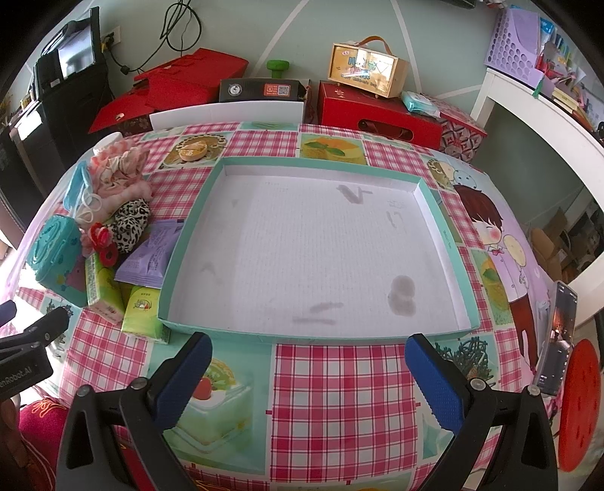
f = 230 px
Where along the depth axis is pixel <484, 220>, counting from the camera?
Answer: 31.0 cm
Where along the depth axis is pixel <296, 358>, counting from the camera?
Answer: 18.2 cm
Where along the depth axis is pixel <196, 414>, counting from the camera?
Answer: 14.5 cm
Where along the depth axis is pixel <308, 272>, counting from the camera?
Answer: 22.7 cm
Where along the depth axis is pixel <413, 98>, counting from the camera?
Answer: 46.0 cm
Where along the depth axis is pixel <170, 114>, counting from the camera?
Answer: 41.6 cm
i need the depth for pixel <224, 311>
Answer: 19.7 cm
